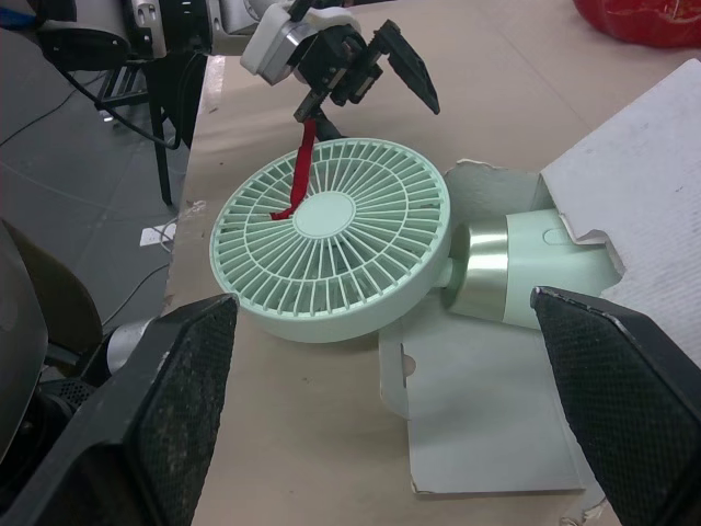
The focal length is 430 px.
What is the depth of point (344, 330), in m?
0.216
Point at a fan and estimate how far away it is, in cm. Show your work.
Location: (330, 273)
Edge pixels: (211, 248), (562, 224)
Size in the image = √((562 − 211)² + (248 − 224)²) = 352 px
True size ≈ 19.0 cm
Distance from the camera = focal length × true size / size in the image = 430 × 19.0 / 352 = 23.2 cm
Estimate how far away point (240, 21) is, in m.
0.303
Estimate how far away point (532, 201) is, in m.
0.255
